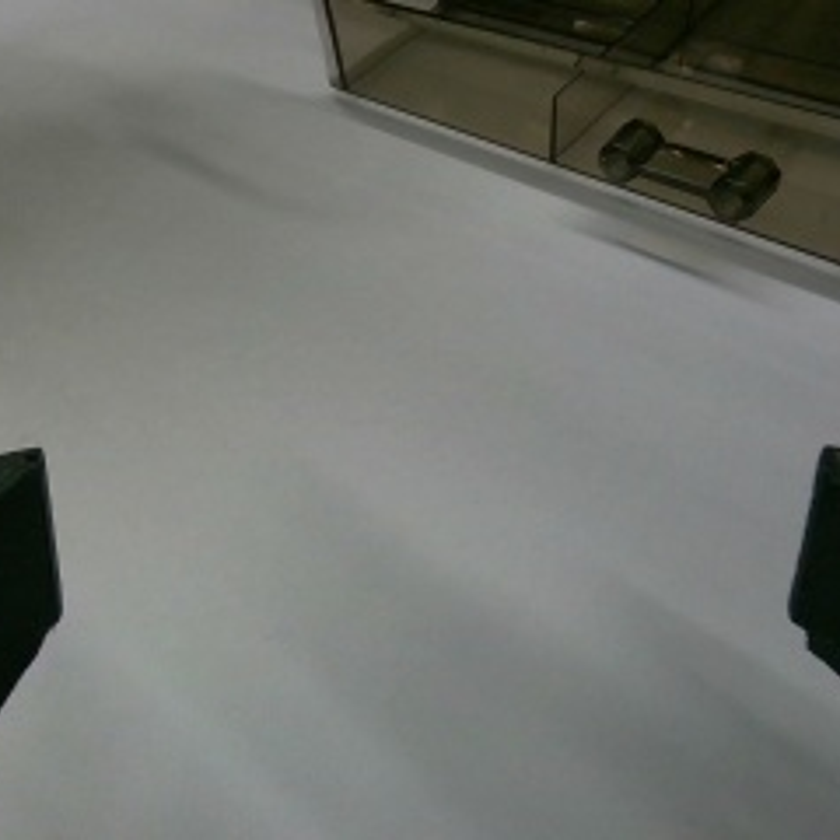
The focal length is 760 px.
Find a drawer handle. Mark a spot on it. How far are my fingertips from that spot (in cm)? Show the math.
Where the fingertips would meet: at (412, 463), depth: about 11.2 cm
Drawer handle: at (736, 183), depth: about 14.9 cm
Ahead = object depth - fingertip depth = 14.9 - 11.2 = 3.7 cm
Right of the fingertips: about 6.7 cm
Down from the fingertips: about -5.3 cm
Straight-line distance = sqrt(ahead^2 + right^2 + down^2) = sqrt(3.7^2 + 6.7^2 + (-5.3)^2) = 9.3 cm
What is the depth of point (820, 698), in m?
0.11
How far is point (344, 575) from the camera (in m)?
0.14
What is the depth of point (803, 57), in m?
0.19
